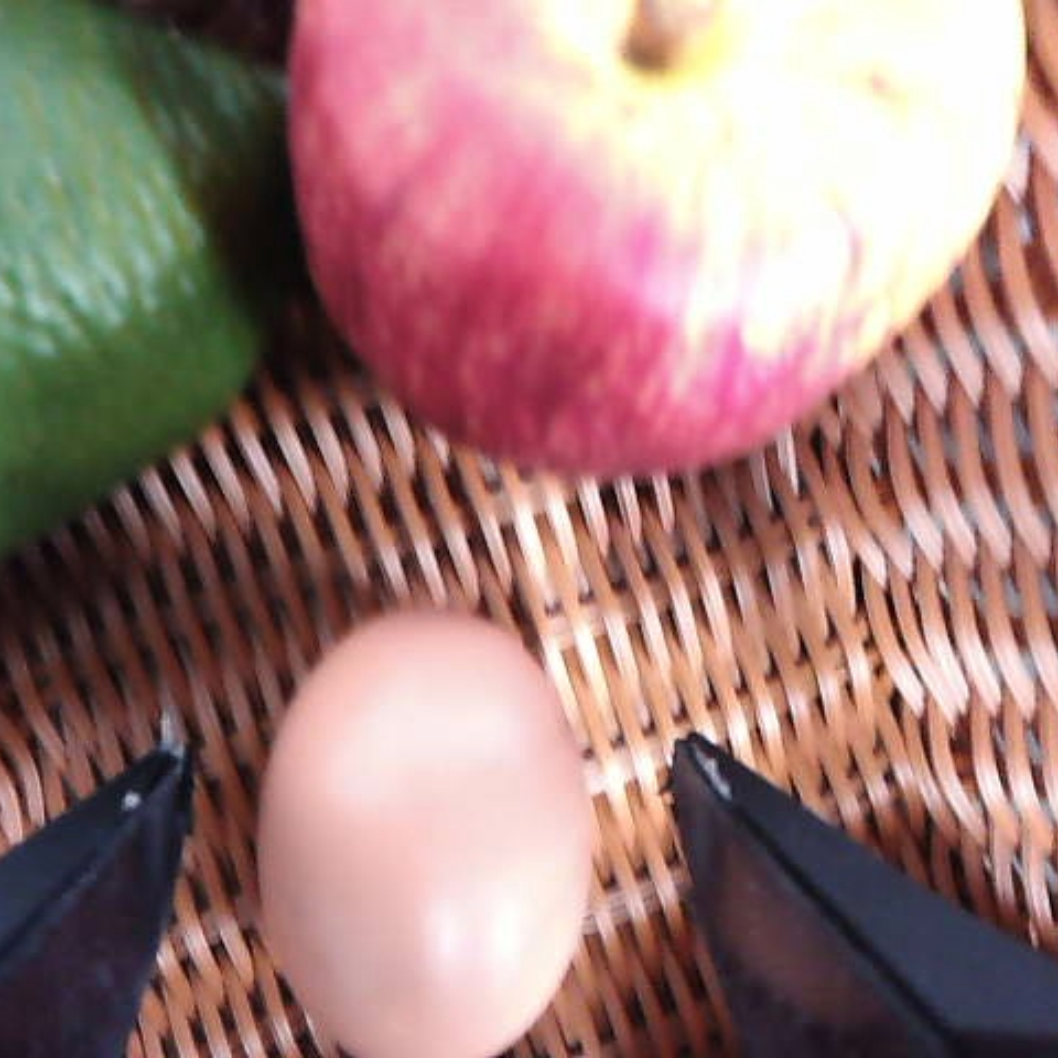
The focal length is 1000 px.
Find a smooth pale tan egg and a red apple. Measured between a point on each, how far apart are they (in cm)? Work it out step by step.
Smooth pale tan egg: at (426, 805), depth ≈ 11.8 cm
Red apple: at (613, 232), depth ≈ 8.0 cm
Offset in the image plane ≈ 5.9 cm
Depth offset = 11.8 - 8.0 = 3.8 cm
Straight-line distance = √(offset in the image plane² + depth offset²) = √(5.9² + 3.8²) = 7.0 cm
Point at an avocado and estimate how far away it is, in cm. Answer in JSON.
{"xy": [5, 230], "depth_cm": 9.6}
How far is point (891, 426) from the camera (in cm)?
14.1
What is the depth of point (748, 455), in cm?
15.3
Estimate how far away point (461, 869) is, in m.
0.118
